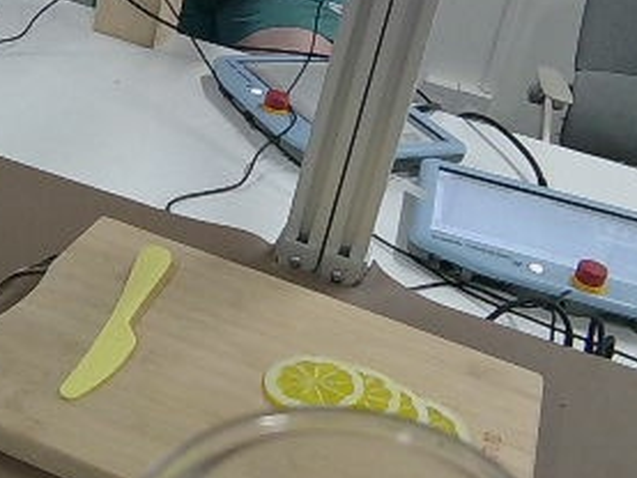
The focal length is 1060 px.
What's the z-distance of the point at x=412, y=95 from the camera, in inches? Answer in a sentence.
The camera is separated from the point at x=412, y=95 by 28.7 in.
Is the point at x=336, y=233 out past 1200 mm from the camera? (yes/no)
No.
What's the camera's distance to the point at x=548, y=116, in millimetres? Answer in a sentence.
The point at x=548, y=116 has a depth from the camera of 2170 mm.
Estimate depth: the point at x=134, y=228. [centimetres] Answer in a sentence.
The distance between the lens and the point at x=134, y=228 is 76.9 cm.
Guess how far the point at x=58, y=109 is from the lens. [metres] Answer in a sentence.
Along the camera's viewing axis, the point at x=58, y=109 is 1.202 m out.
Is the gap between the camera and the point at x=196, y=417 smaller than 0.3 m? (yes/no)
No.
